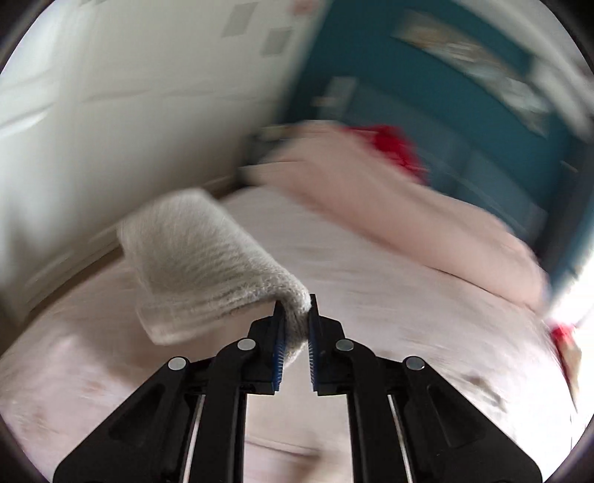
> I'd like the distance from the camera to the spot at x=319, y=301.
423 millimetres
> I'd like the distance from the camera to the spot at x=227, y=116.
1150 millimetres
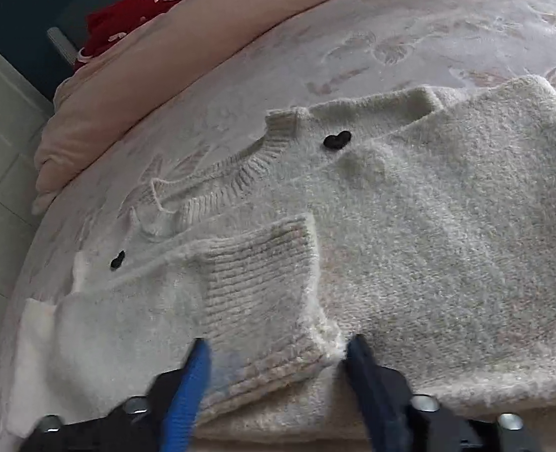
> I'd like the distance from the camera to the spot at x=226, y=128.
329 millimetres
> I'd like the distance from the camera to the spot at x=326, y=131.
221 millimetres
